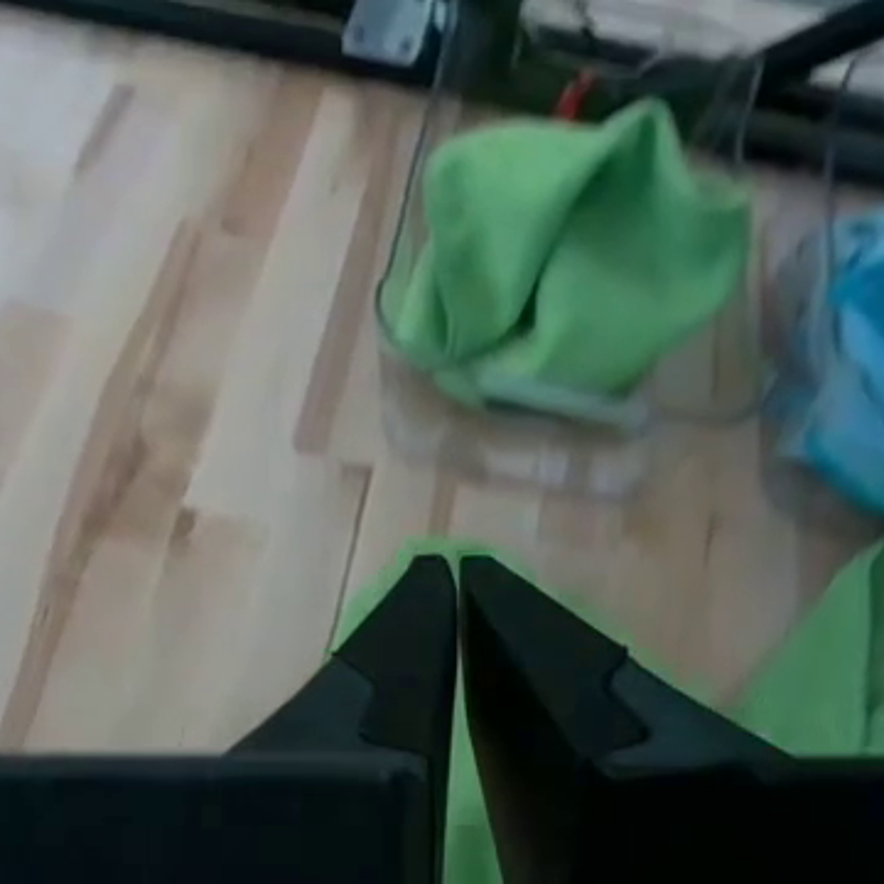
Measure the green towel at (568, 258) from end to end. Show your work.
Real size ≈ 19.5 cm
Endpoints: (383, 289), (749, 229)
Apparent size = sqrt((749 - 383)^2 + (289 - 229)^2) = 371 px
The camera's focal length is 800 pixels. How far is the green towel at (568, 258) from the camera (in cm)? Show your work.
Distance from the camera = focal length * real size / apparent size = 800 * 19.5 / 371 = 42.0 cm
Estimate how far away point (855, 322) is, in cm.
36.4
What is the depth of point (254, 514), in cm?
39.3
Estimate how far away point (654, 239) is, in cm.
38.0
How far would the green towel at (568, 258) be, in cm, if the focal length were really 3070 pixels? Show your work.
Distance from the camera = focal length * real size / apparent size = 3070 * 19.5 / 371 = 161.4 cm
